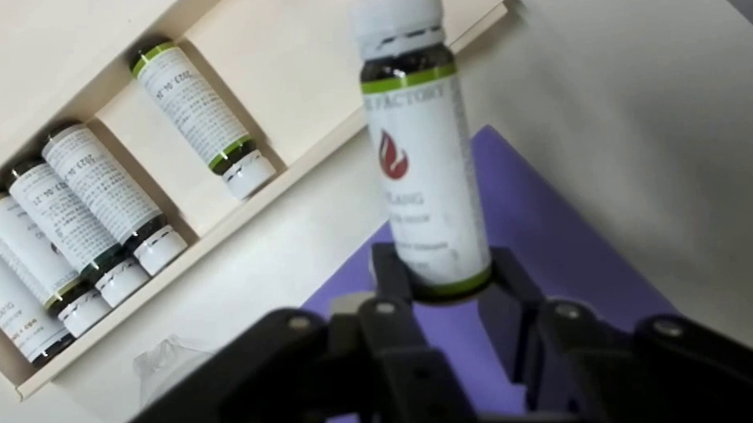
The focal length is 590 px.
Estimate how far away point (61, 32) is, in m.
0.283
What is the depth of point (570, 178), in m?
0.273
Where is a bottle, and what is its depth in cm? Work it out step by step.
Pixel: (432, 175)
Edge pixels: (375, 151), (468, 133)
Span in pixels = √((468 - 375)² + (151 - 133)²) = 95 px
True span ≈ 2.3 cm
Depth = focal length · true span / span in pixels = 590 · 2.3 / 95 = 14.3 cm
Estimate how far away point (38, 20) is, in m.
0.284
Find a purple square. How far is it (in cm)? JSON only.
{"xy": [537, 208], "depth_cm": 27.6}
